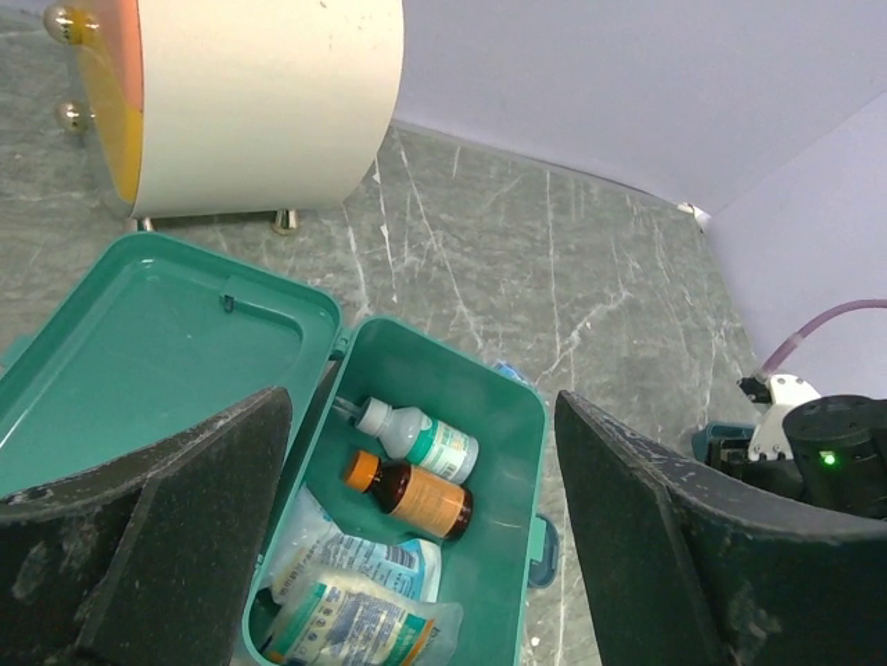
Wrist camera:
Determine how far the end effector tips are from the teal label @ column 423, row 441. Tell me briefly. Looks like 29.1 cm.
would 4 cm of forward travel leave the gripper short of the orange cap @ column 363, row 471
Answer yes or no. yes
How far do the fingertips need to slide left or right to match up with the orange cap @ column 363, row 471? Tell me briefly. Roughly 6.1 cm to the left for the orange cap @ column 363, row 471.
